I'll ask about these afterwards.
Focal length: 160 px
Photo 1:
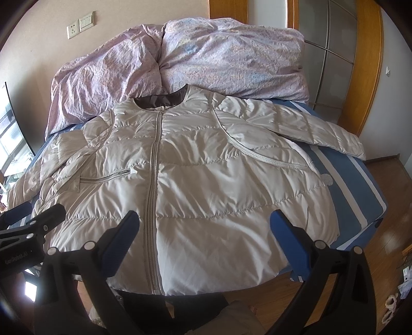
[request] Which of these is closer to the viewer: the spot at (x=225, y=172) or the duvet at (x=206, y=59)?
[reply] the spot at (x=225, y=172)
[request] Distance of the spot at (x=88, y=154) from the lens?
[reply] 27.6 cm
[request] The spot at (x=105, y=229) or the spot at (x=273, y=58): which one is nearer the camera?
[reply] the spot at (x=105, y=229)
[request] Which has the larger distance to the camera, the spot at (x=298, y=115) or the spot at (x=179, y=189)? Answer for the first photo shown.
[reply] the spot at (x=298, y=115)
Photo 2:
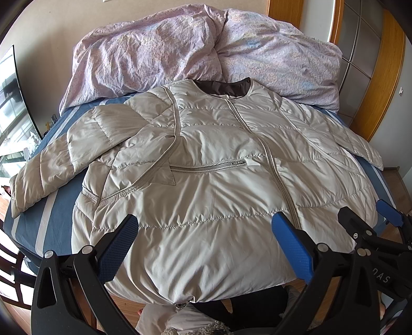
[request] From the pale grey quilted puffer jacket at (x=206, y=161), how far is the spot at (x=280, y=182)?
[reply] 12.3 cm
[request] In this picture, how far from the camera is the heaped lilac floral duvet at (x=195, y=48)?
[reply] 41.2 cm
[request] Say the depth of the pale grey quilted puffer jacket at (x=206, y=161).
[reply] 25.9 cm
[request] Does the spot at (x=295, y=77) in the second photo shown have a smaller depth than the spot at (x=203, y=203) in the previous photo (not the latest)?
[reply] no
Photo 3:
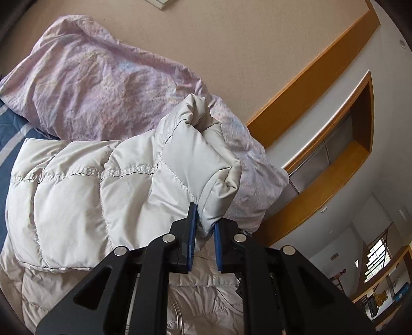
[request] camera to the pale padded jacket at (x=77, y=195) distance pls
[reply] 13.2 cm
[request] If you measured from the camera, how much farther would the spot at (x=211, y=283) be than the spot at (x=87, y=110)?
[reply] 4.1 cm
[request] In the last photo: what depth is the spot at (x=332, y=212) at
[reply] 153.9 cm
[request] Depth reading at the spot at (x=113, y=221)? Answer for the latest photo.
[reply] 13.6 cm
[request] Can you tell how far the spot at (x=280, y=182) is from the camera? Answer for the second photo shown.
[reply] 22.7 cm
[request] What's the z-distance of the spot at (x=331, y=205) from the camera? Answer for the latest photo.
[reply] 137.8 cm
